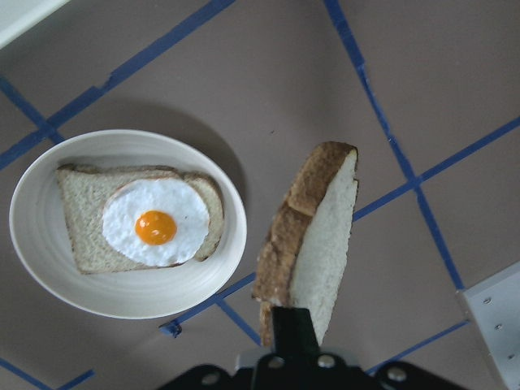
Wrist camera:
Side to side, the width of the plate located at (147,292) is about 7.6 in.
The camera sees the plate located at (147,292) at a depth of 15.1 in.
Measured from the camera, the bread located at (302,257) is 6.3 in away.
